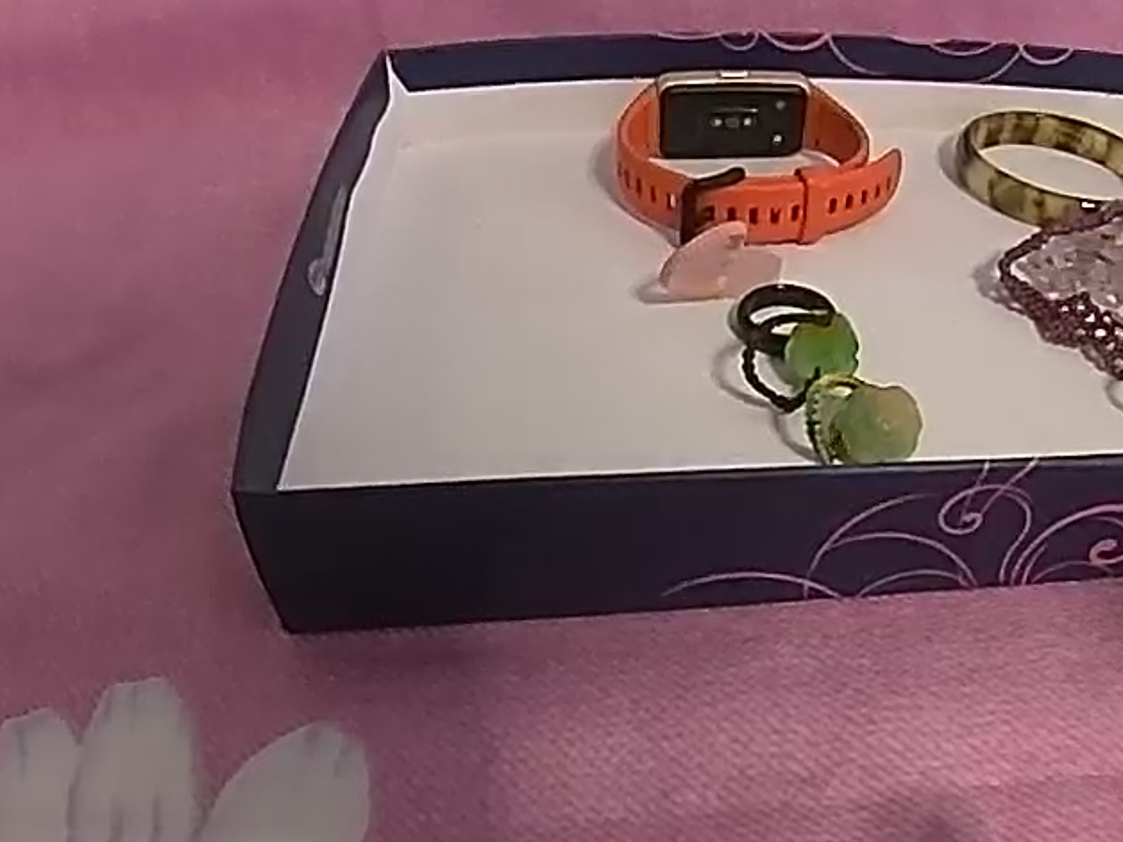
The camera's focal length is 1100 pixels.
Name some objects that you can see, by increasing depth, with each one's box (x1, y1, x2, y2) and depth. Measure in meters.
1. pink stone: [658, 220, 780, 300], 0.242 m
2. orange smartwatch: [615, 70, 903, 243], 0.294 m

